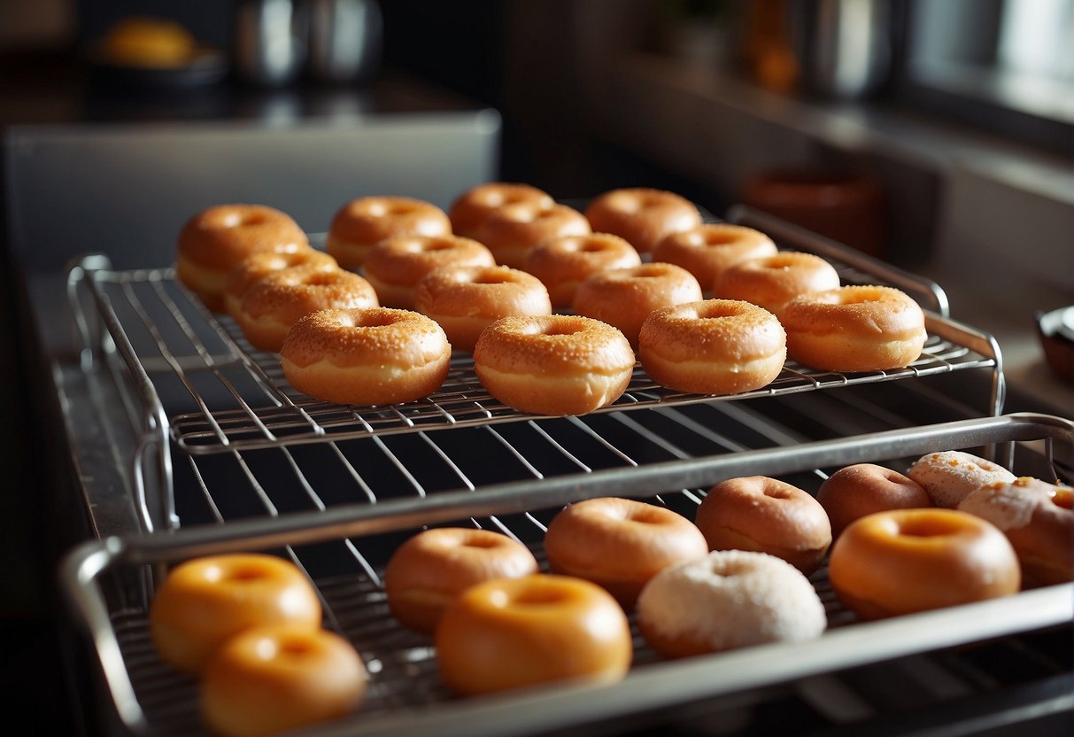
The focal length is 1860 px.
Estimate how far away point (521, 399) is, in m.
1.065
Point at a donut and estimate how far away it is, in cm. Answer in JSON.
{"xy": [532, 634], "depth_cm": 81.3}
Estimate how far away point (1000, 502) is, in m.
0.959
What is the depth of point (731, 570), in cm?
89.3
